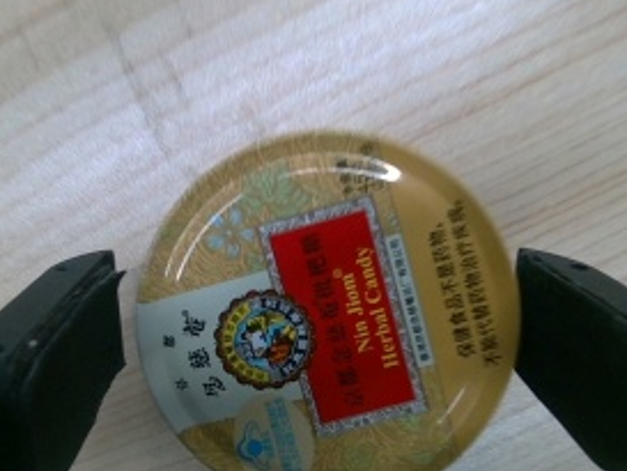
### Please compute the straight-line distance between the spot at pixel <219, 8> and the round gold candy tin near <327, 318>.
My estimate is 7.3 cm.

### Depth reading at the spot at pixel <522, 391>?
Roughly 12.1 cm from the viewpoint.

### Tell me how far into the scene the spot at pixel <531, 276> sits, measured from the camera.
I'd estimate 8.9 cm.

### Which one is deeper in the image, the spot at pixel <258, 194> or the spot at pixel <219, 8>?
The more distant is the spot at pixel <219, 8>.

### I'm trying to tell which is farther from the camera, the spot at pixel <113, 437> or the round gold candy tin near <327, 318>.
I think the spot at pixel <113, 437>.

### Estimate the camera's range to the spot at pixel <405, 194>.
Estimated at 9.1 cm.

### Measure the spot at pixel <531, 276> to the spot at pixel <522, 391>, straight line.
Close to 4.5 cm.

